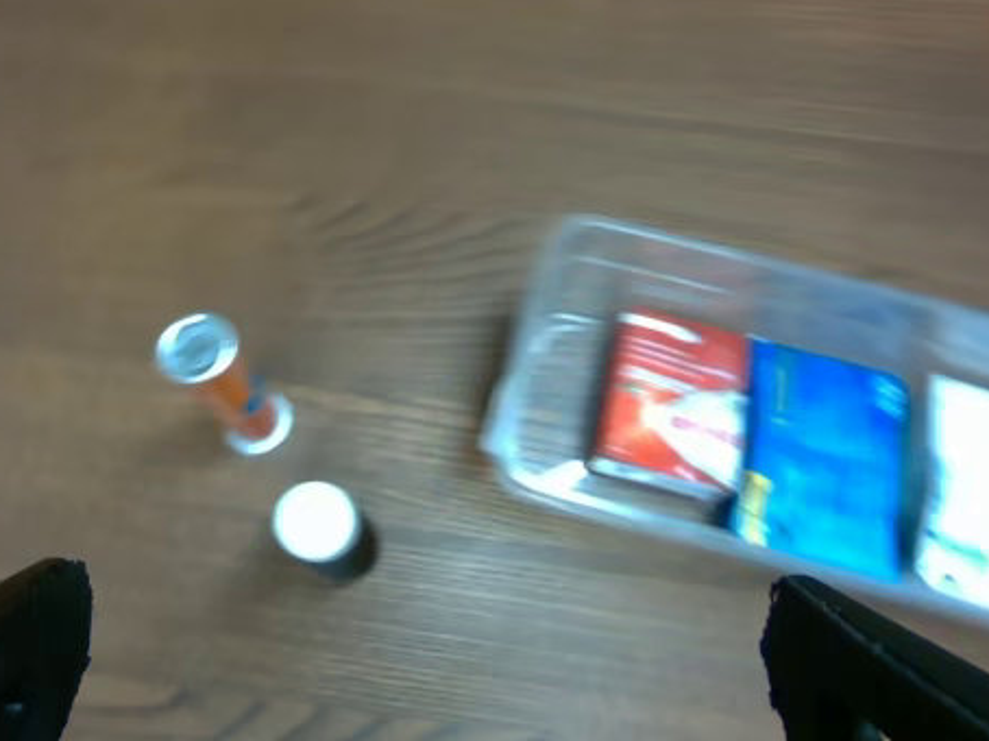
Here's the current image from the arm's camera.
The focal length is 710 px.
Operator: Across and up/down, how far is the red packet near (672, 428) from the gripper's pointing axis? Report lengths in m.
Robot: right: 0.126 / down: 0.123
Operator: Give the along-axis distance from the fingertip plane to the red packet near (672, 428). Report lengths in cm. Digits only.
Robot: 23.8
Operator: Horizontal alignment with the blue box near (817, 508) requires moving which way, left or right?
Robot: right
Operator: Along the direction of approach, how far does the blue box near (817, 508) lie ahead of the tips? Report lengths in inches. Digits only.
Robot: 8.2
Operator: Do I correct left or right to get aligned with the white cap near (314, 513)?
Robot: left
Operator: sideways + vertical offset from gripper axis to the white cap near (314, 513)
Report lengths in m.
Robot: left: 0.042 / down: 0.102
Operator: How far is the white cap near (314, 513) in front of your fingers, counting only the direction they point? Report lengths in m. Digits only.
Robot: 0.144
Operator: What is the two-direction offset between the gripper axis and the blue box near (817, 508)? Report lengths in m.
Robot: right: 0.195 / down: 0.152
